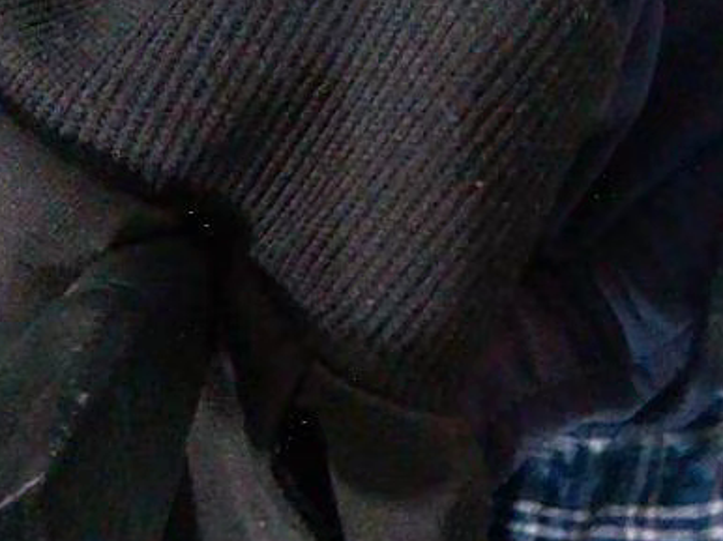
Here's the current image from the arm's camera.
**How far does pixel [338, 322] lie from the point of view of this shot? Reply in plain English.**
The camera sees pixel [338, 322] at a depth of 86 mm.

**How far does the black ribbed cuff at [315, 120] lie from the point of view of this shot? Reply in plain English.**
The camera sees the black ribbed cuff at [315, 120] at a depth of 79 mm.

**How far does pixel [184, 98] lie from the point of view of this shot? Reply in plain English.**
The camera sees pixel [184, 98] at a depth of 82 mm.

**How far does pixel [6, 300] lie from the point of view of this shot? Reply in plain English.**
The camera sees pixel [6, 300] at a depth of 99 mm.

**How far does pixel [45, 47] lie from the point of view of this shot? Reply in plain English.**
The camera sees pixel [45, 47] at a depth of 87 mm.

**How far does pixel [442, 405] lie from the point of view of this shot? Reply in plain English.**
The camera sees pixel [442, 405] at a depth of 92 mm.

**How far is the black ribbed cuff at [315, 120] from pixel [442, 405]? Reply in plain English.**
Measured point to point, the black ribbed cuff at [315, 120] and pixel [442, 405] are 38 mm apart.

